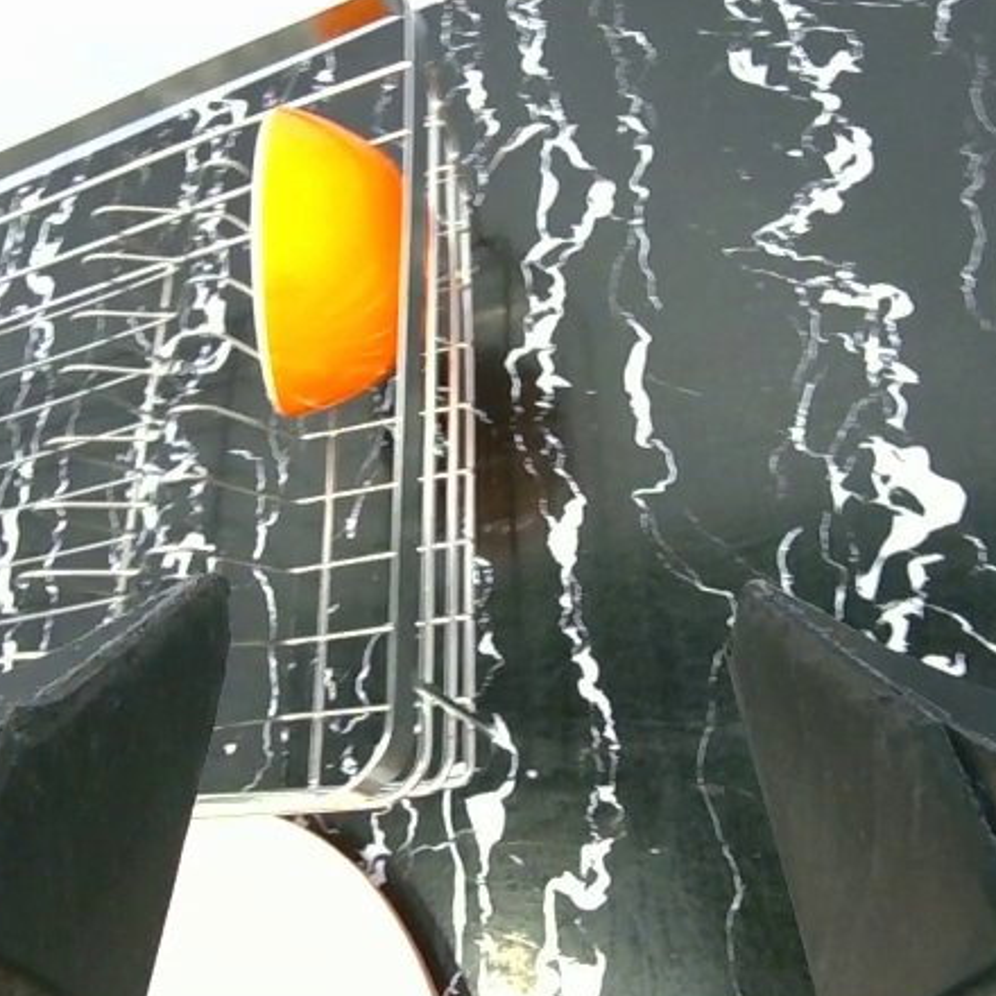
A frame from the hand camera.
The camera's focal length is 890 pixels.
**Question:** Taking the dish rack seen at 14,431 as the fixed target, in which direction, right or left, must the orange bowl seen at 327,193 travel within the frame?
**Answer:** left

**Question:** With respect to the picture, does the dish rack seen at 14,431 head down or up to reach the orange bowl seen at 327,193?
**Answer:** up

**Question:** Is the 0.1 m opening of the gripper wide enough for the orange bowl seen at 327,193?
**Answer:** Yes.

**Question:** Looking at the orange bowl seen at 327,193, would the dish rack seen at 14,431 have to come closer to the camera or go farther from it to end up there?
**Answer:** closer

